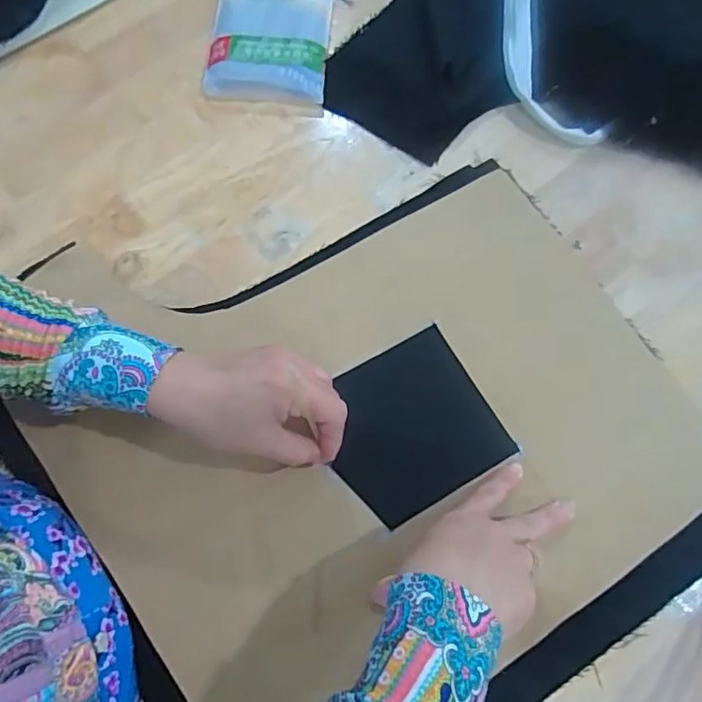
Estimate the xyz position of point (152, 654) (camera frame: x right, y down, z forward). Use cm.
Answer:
(-12.9, 19.7, 35.8)

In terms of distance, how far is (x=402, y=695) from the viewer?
9.31 inches

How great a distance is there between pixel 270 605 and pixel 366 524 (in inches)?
3.25

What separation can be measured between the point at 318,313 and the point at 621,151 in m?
0.31

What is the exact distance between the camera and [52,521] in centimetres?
36.7

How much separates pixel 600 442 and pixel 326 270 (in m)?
0.25

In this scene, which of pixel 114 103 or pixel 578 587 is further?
pixel 114 103

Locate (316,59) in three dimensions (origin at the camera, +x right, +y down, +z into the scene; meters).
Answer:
(-0.033, -0.275, 0.528)

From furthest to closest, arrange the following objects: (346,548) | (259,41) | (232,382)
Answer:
(259,41)
(346,548)
(232,382)

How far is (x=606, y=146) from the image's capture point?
49.7cm

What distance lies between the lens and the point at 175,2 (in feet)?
1.89

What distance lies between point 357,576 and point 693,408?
0.914ft

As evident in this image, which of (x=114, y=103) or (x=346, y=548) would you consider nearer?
(x=346, y=548)

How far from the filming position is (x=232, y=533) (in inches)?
15.06

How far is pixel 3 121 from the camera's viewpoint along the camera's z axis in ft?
1.74

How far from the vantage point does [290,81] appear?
0.52 meters

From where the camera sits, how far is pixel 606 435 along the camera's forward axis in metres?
0.41

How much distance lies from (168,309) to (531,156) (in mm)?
346

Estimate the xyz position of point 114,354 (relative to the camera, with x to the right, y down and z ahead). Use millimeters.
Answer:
(-143, 2, 336)

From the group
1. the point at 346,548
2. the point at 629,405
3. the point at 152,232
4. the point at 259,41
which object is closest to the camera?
the point at 346,548

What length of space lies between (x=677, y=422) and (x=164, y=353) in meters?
0.37

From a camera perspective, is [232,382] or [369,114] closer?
[232,382]

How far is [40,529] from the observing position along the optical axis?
358 mm
